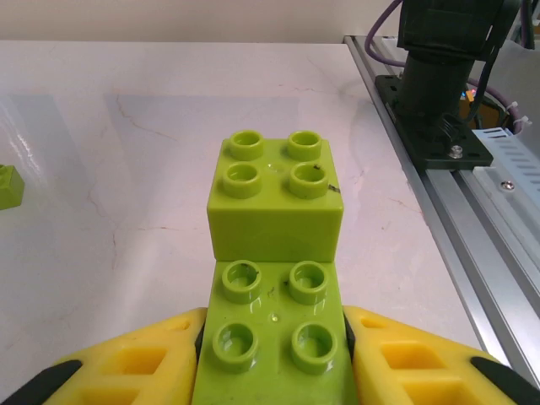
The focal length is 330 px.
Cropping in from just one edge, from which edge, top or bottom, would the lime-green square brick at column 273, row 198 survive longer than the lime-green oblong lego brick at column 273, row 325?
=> bottom
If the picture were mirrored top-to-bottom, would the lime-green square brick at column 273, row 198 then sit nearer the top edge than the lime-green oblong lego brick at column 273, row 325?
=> no
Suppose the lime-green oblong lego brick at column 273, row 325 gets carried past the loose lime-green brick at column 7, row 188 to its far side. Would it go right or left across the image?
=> left
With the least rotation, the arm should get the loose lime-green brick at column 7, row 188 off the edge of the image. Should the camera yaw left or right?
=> right
